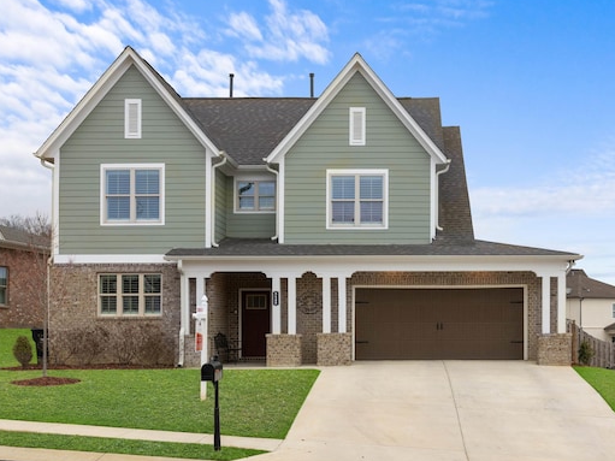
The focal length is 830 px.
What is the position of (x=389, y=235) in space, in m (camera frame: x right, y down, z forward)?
(2.49, 0.15, 25.29)

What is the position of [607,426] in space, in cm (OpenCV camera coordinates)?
(593, 388, 1655)

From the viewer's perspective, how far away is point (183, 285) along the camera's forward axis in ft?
79.2

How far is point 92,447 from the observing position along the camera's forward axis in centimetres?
1366

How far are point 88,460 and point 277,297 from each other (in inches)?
455

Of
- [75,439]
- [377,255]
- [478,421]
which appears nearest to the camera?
[75,439]

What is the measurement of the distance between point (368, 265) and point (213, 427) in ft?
31.3

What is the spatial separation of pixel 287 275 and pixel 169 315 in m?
3.79

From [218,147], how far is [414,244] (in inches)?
260

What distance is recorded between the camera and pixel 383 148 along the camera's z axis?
83.0 ft

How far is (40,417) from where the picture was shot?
15936mm

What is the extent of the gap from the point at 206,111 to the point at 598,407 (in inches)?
727

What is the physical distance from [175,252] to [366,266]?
5.54m

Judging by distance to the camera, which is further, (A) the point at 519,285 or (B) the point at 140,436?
(A) the point at 519,285

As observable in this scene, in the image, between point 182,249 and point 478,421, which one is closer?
point 478,421

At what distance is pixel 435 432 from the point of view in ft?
51.8

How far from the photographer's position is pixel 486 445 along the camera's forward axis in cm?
1495

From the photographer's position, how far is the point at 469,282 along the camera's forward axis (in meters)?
25.0

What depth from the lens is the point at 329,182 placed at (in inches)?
996

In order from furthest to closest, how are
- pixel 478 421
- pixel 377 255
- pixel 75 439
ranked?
pixel 377 255 → pixel 478 421 → pixel 75 439

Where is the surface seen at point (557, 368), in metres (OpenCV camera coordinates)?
(6.88, 3.80, 22.92)

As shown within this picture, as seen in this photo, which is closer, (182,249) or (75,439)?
(75,439)

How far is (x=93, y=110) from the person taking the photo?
82.0 feet
